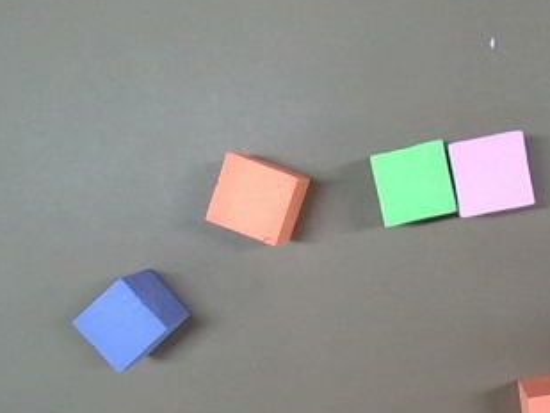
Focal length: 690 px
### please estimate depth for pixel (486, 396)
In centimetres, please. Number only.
60.1

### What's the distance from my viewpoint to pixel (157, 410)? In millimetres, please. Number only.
666

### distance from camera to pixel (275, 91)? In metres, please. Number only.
0.632

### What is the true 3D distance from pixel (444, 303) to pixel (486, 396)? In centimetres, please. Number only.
9.5

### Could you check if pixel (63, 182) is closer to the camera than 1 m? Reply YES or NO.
YES

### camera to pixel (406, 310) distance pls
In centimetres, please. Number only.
61.4

